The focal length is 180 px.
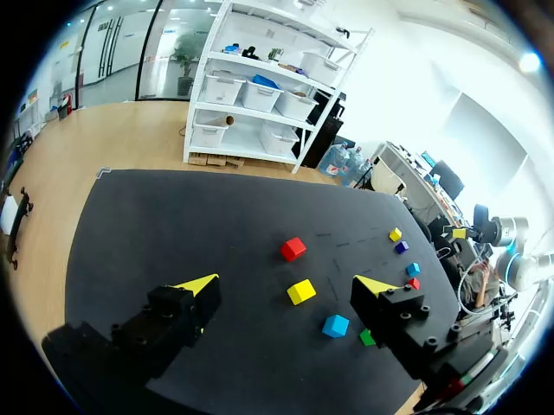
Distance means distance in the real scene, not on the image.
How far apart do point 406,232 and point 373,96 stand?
7.264ft

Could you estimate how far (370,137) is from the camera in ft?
7.941

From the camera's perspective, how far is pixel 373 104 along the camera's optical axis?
199.7 cm

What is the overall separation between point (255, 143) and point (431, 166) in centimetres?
279.8

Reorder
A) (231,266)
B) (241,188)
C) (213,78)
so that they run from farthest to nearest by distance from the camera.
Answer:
(213,78), (241,188), (231,266)

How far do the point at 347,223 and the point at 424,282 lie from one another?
0.372m

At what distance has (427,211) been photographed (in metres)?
2.072

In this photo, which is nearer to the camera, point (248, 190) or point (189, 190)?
point (189, 190)

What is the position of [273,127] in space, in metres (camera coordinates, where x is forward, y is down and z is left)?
(1.683, -0.839, 0.122)

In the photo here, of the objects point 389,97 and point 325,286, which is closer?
point 325,286

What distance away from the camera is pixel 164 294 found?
0.062 metres

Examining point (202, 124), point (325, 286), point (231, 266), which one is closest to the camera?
point (231, 266)

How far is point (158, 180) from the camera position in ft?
1.058

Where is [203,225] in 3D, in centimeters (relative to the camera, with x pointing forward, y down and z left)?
(30.7, 2.5, 14.8)

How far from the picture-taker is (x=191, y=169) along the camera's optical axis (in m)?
1.399

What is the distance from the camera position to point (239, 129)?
1.784 meters

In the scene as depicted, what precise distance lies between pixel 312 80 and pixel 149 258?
1527 millimetres

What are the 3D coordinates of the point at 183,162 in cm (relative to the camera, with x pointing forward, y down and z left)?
(140.5, -43.3, 91.3)

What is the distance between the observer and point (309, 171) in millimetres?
2105

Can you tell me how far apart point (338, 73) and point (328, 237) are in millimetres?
1420

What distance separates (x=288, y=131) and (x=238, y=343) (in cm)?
181.9

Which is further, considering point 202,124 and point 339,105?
point 339,105

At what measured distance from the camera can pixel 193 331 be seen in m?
0.064
